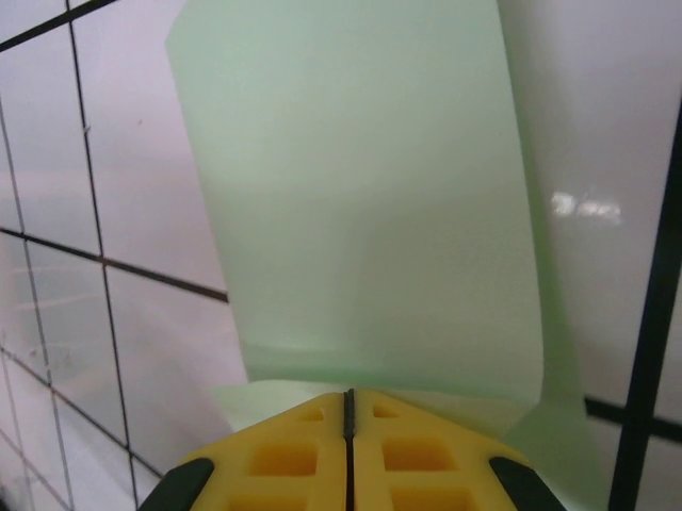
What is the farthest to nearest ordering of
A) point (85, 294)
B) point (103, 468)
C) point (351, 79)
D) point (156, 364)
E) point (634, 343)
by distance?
point (103, 468), point (85, 294), point (156, 364), point (351, 79), point (634, 343)

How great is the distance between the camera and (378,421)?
2.94 inches

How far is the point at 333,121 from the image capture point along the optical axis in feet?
0.328

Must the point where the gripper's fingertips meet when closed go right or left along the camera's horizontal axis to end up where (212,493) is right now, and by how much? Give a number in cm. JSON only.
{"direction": "left", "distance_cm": 1.9}

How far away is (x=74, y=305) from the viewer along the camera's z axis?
220mm

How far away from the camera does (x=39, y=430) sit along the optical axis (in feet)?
1.009

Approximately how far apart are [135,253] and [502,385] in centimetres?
14.6

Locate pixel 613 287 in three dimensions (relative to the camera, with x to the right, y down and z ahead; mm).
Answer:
(47, 5, 72)

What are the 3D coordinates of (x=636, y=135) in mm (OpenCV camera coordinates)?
(47, -20, 66)

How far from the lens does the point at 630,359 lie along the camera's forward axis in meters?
0.072

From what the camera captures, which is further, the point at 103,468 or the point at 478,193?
the point at 103,468

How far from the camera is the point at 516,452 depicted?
6.4 cm

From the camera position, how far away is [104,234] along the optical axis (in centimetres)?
18.3

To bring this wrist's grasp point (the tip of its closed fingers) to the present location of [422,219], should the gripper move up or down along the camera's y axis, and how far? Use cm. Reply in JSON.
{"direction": "up", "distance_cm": 4.3}

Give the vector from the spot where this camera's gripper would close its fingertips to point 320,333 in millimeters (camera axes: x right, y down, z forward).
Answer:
(-8, -14, 25)

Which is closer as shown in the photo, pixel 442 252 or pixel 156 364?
pixel 442 252

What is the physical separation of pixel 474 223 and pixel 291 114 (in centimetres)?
5.5

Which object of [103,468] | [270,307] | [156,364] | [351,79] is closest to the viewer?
[351,79]

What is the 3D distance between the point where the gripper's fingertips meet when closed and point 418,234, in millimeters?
43

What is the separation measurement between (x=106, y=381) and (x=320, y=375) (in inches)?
5.92

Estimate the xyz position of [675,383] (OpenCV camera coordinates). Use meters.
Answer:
(0.056, 0.021, 0.069)

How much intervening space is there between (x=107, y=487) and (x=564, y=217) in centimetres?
28.1

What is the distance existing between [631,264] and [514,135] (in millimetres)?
30

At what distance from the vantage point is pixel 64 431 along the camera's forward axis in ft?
0.890

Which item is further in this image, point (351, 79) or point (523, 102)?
point (351, 79)

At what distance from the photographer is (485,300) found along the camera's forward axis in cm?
8.7
